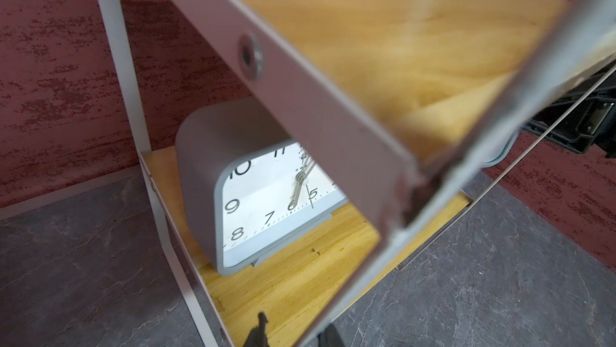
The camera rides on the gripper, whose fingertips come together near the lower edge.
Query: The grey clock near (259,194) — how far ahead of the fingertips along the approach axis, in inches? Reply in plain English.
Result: The approach-axis offset between the TCP and the grey clock near (259,194) is 3.3 inches.
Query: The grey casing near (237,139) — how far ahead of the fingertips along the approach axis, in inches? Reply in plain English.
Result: The approach-axis offset between the TCP and the grey casing near (237,139) is 2.6 inches.
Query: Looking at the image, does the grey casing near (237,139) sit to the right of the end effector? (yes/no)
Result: no
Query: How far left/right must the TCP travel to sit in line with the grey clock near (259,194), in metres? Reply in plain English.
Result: The left-right offset of the grey clock near (259,194) with respect to the end effector is 0.020 metres left.
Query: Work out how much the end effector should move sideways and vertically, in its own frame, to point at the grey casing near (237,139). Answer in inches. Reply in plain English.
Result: The alignment correction needed for the grey casing near (237,139) in the tool frame is 1.1 inches left and 1.8 inches up.
